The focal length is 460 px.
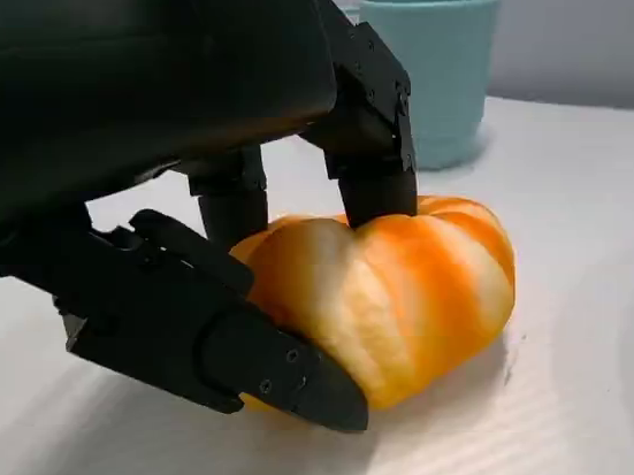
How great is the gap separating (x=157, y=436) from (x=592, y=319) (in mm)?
149

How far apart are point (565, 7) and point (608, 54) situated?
4.7cm

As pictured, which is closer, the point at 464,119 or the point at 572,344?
the point at 572,344

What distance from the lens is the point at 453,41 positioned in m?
0.203

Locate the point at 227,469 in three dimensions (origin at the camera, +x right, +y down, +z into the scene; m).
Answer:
(-0.025, 0.065, 0.127)

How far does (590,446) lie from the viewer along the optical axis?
0.118 metres

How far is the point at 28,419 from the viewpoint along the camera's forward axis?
15.1 centimetres

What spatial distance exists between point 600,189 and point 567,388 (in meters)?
0.129

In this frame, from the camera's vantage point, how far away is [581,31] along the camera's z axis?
1.023 feet

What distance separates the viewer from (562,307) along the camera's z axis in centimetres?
16.1

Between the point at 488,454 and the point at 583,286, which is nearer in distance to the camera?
the point at 488,454

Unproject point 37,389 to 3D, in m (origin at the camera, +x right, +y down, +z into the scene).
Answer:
(-0.096, 0.052, 0.160)

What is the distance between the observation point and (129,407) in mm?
149

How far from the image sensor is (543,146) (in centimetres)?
26.4

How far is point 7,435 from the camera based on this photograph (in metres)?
0.147

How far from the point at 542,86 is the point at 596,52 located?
0.043 m
